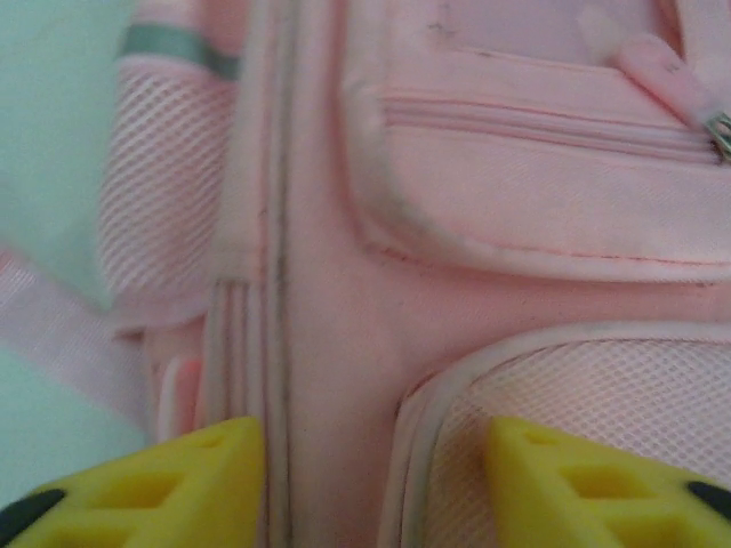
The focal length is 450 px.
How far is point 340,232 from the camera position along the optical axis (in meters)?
0.101

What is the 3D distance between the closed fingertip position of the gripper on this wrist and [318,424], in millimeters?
12

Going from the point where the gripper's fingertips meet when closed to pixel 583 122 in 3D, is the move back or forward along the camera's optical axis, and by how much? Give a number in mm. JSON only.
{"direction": "forward", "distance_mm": 29}

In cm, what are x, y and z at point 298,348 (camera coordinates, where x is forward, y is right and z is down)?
(9.6, -1.4, 1.6)

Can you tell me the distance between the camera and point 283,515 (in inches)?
3.69

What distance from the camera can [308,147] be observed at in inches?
3.95

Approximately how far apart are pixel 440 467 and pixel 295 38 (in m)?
0.097

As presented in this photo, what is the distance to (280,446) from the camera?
93 mm

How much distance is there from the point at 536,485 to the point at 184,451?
0.186ft

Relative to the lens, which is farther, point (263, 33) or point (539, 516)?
point (263, 33)

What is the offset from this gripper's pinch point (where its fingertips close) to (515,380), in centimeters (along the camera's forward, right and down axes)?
(0.0, 3.0, -1.2)

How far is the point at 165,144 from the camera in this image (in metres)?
0.101

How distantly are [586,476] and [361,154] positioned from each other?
0.074 m

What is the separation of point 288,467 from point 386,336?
0.114 ft

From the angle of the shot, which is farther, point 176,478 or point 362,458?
point 362,458

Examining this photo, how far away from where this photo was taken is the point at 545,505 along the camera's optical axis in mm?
63

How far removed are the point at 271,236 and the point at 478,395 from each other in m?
0.056

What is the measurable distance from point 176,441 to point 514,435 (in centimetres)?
6.0

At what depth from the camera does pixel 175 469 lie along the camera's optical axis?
7.1 cm

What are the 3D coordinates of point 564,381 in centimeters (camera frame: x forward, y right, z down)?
(9.1, 4.1, 2.2)

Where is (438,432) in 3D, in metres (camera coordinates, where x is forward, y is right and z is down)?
(0.088, 0.014, 0.031)

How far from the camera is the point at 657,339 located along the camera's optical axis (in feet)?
0.312

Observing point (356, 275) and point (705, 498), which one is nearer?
point (705, 498)

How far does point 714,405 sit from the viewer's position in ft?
0.300

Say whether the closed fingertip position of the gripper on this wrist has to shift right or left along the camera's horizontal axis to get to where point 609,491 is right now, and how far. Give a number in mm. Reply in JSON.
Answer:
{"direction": "right", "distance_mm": 38}
